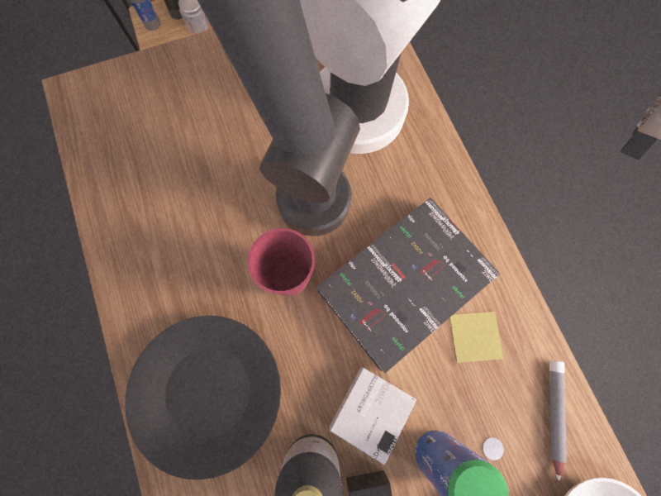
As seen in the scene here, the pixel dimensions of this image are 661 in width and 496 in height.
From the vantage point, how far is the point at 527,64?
1.43 m

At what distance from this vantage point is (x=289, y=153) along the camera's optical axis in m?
0.35

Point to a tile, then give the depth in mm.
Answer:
(476,337), 492 mm

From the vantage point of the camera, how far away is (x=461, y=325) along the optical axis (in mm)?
496

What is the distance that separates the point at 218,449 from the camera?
1.470 feet

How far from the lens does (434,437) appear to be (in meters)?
0.43

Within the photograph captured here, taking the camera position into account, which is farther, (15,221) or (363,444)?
(15,221)

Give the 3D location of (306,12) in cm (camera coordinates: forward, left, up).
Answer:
(37.3, 2.4, 22.8)

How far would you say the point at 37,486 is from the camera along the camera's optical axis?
1.06 metres

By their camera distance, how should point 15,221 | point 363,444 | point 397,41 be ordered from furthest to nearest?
point 15,221
point 363,444
point 397,41

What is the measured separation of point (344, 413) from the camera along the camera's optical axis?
1.453 ft

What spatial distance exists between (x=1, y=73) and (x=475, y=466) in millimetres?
1858

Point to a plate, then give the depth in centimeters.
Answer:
(202, 397), 46.8 centimeters

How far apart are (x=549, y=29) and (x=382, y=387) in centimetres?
162.3

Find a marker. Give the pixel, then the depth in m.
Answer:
[558, 416], 0.459 m

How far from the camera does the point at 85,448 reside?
1084mm

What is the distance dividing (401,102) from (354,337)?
1.075 ft

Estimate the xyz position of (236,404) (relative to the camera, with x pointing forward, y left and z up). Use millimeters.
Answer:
(466, 113, -189)

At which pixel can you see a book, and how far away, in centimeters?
[406, 283], 47.7 centimeters

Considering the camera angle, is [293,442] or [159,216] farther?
[159,216]

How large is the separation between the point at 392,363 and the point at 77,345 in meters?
1.10
